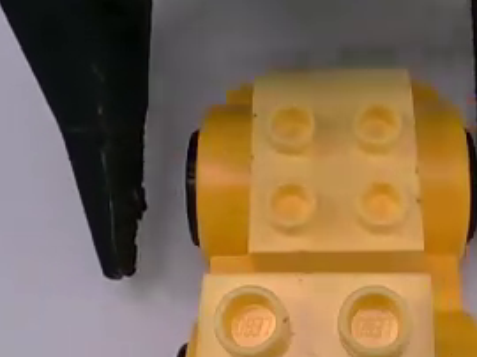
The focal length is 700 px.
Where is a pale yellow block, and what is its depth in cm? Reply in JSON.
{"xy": [336, 188], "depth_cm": 12.8}
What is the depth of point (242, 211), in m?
0.133
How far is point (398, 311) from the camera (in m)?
0.095
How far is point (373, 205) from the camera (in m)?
0.126
